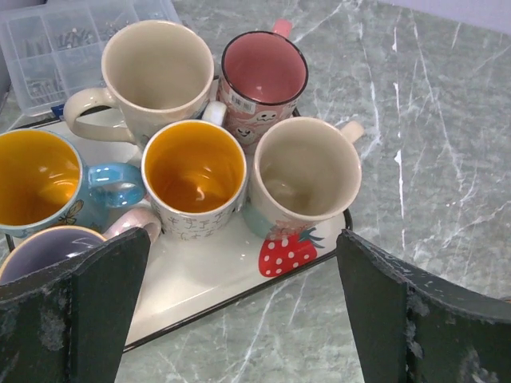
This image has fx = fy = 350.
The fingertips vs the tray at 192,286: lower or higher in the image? higher
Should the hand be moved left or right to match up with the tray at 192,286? left
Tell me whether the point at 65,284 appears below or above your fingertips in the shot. below
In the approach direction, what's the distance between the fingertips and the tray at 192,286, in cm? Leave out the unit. 7
